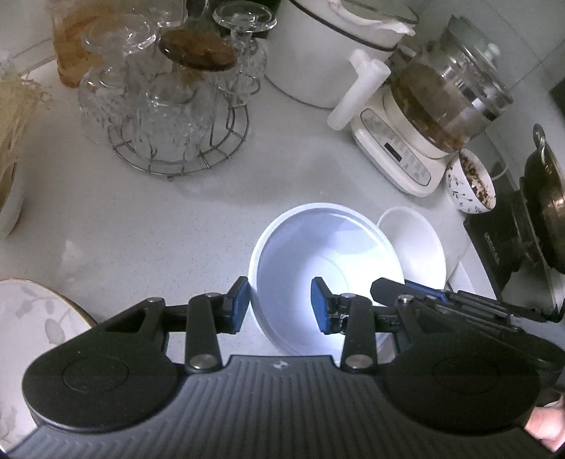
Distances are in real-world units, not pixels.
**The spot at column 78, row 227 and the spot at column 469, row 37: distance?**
Best guess: 52.8 centimeters.

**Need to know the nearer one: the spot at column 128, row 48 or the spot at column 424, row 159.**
Should be the spot at column 128, row 48.

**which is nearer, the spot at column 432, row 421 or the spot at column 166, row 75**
The spot at column 432, row 421, by the look of it.

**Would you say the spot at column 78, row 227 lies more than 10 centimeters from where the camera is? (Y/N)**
Y

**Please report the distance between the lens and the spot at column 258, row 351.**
The depth is 21.9 centimeters.

